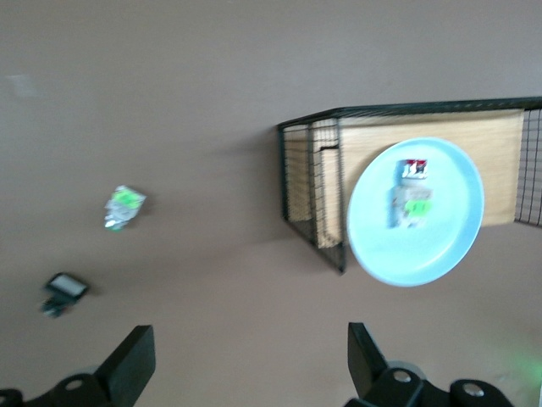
The depth of the point at (82,270) is 20.1 inches.
The depth at the point at (328,313) is 24.1 inches.
The point at (277,43) lies at roughly 19.6 inches from the camera.
The straight-line distance between the point at (277,43) and the point at (162,194) is 11.5 inches.
The point at (43,348) sits 20.6 inches from the camera.
The range from the camera to the point at (95,125) is 18.6 inches.
